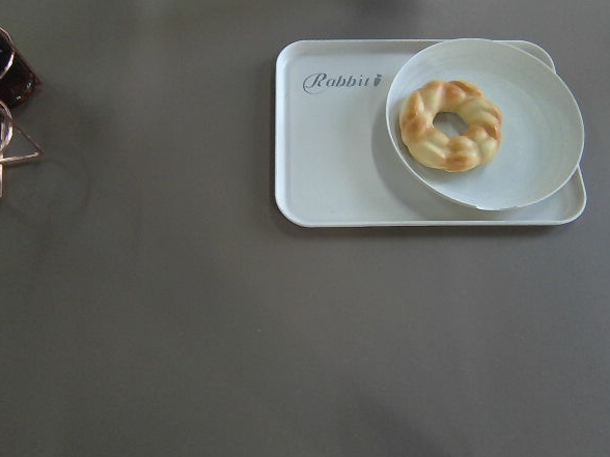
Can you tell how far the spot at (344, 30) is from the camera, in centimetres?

roughly 56 cm

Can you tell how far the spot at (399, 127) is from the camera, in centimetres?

roughly 50 cm

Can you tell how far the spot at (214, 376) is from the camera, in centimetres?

roughly 43 cm

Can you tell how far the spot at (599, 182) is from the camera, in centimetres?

roughly 49 cm

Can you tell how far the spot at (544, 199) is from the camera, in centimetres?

roughly 48 cm

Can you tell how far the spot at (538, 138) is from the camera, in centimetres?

roughly 50 cm

